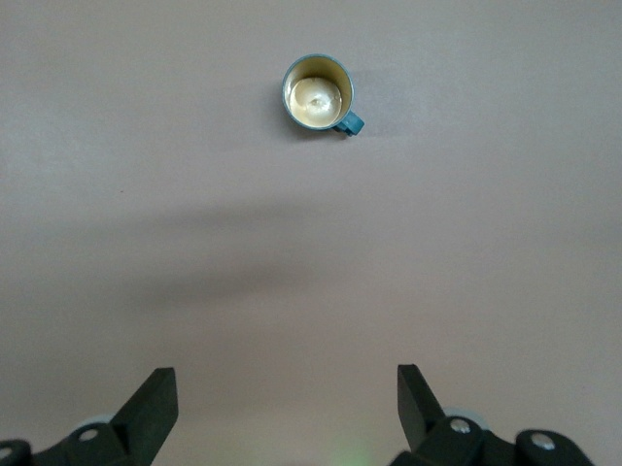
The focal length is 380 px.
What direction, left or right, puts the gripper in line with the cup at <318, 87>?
right
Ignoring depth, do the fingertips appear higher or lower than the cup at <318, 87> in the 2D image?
lower
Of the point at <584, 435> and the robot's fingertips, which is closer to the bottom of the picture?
the point at <584, 435>
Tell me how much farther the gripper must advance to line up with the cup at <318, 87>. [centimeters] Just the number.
37.6
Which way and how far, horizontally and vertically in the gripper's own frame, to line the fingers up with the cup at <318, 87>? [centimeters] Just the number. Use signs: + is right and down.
[2.1, -21.8]
